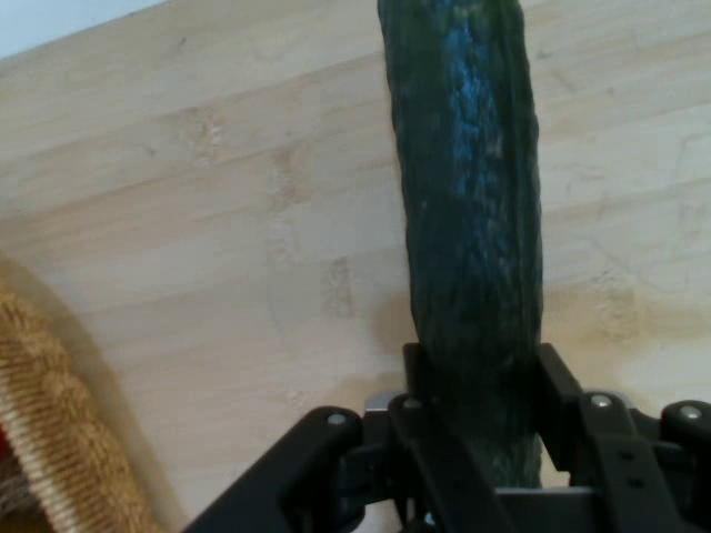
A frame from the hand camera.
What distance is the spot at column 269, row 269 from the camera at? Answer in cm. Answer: 27.5 centimetres
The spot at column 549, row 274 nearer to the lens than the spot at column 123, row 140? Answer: Yep
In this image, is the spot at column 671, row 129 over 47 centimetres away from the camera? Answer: Nope
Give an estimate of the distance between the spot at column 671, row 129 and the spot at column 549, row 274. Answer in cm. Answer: 6.5 centimetres
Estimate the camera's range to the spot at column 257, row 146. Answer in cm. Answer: 27.7 centimetres
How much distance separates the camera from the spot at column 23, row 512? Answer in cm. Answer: 28.3 centimetres
